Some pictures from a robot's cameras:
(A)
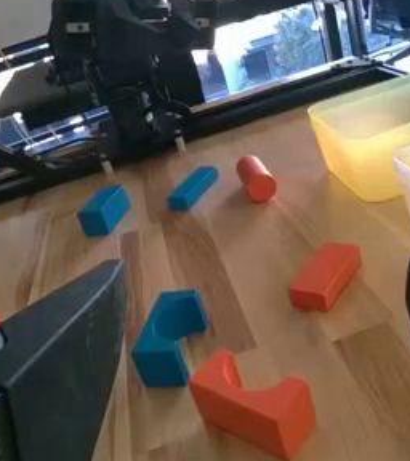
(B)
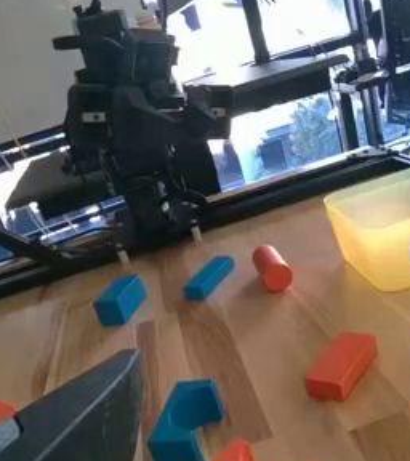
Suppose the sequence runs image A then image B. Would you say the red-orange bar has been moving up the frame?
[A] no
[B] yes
[A] no
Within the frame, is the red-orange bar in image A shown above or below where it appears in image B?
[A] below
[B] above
[B] above
